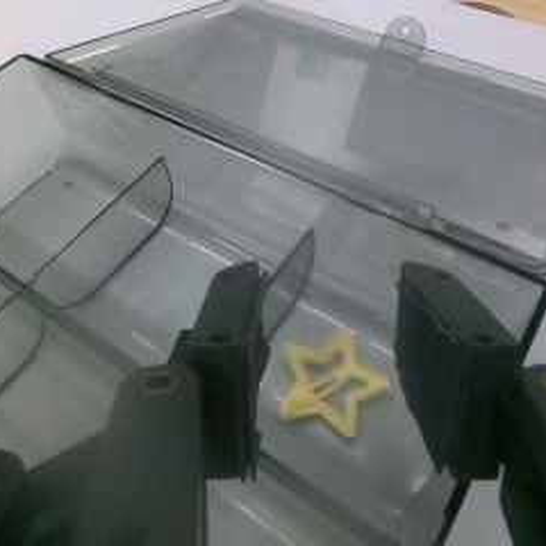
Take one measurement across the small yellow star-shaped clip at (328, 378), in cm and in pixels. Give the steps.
True size: about 2.6 cm
Endpoints: (290, 367), (379, 394)
Size in the image = sqrt((379 - 290)^2 + (394 - 367)^2) = 93 px
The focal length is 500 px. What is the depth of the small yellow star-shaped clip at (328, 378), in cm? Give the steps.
Depth = focal length * true size / size in the image = 500 * 2.6 / 93 = 14.0 cm
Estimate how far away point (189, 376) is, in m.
0.069
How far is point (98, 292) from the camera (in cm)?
16.3
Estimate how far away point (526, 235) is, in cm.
16.3
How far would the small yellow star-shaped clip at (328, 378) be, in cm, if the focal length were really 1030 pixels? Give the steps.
Depth = focal length * true size / size in the image = 1030 * 2.6 / 93 = 28.8 cm
